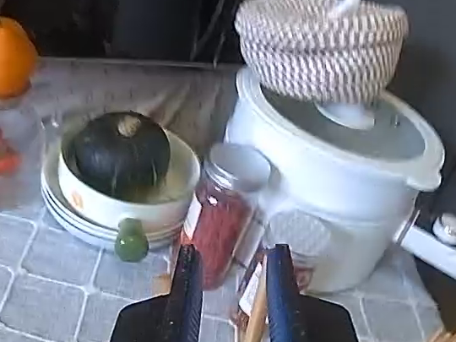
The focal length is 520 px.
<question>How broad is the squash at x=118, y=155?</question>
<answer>~95 mm</answer>
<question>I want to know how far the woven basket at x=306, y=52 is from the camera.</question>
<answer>~477 mm</answer>
